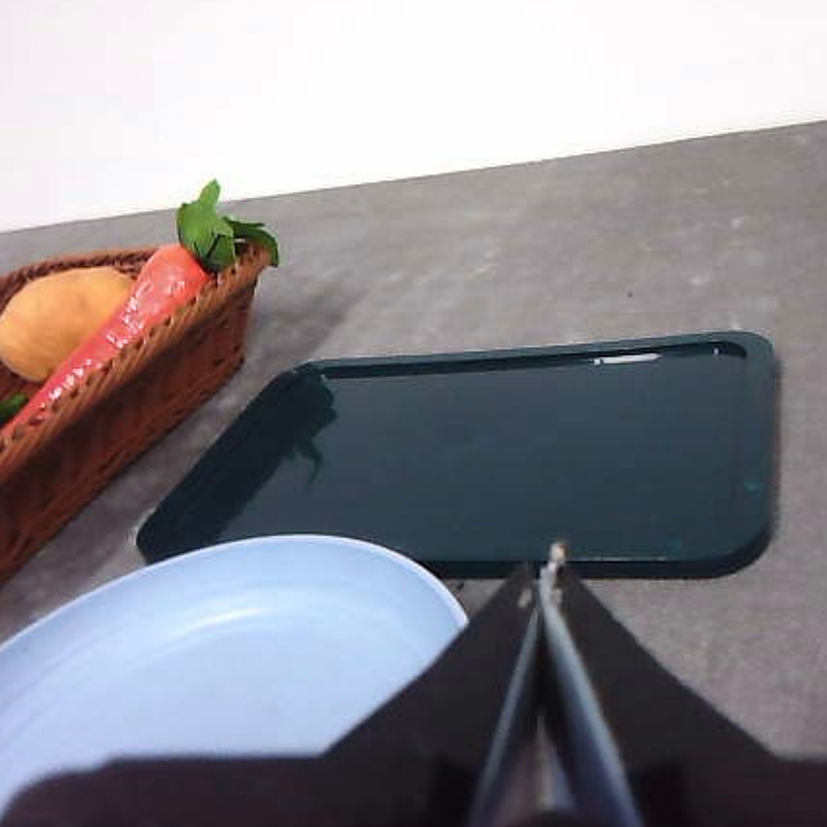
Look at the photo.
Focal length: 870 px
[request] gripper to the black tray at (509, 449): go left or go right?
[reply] left
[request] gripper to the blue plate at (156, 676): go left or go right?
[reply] left
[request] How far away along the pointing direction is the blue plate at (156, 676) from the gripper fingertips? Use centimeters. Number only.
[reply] 15.1
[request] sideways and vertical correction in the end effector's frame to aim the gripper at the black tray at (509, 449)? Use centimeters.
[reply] 1.5 left, then 8.0 down
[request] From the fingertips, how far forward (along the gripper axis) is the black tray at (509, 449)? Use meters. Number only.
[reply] 0.250
